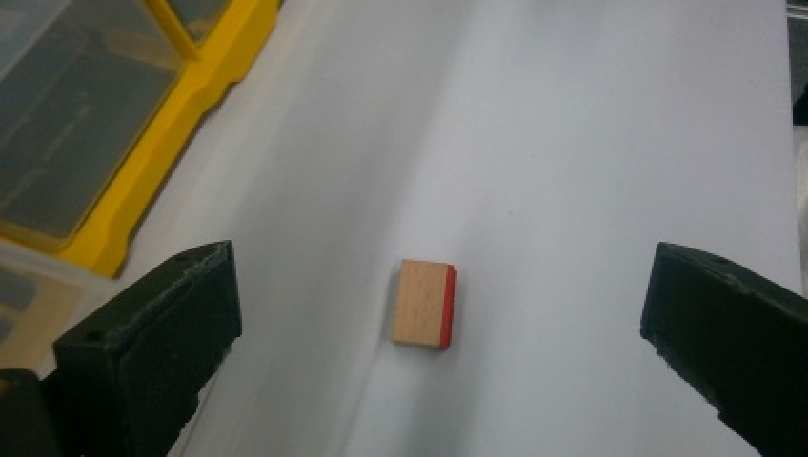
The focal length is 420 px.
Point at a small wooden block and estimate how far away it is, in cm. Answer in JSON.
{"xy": [425, 305], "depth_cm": 17.7}
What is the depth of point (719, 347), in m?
0.06
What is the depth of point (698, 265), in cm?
6.6
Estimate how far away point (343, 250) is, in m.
0.20
